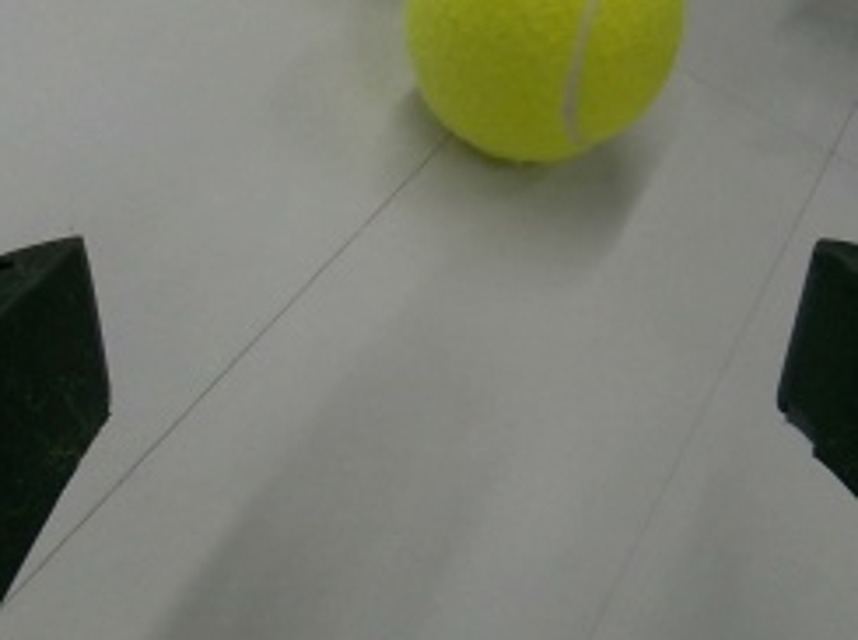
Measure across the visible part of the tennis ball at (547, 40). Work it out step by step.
Real size ≈ 6.1 cm
Endpoints: (407, 40), (677, 40)
Size in the image = 677 − 407 = 270 px
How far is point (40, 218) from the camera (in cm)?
17.7
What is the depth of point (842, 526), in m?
0.168
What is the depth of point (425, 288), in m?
0.183
